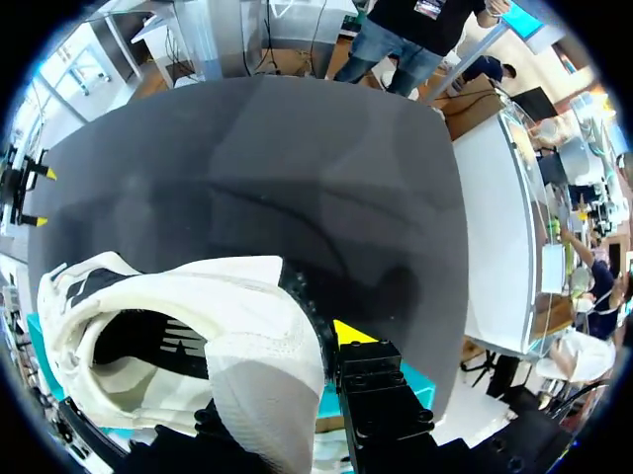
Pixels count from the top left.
<question>20 centimetres — is point (387, 202) closer than that to the camera? True or false?</question>
<answer>false</answer>
<question>What's the depth of point (341, 97) in this frame? Answer in cm. Number only.</question>
<answer>41.1</answer>
<question>Work out how far point (242, 251) is from the camera's viewpoint. Answer in cm. Number only.</question>
<answer>35.0</answer>
<question>Depth-wise, which is further back, point (151, 196) or point (467, 177)?</question>
<answer>point (467, 177)</answer>
<question>What distance separates point (331, 265) from the camera? Answer in cm. Number only.</question>
<answer>37.3</answer>
<question>How far is point (299, 128) from where the picture was taken? Answer in cm. Number only.</question>
<answer>38.6</answer>
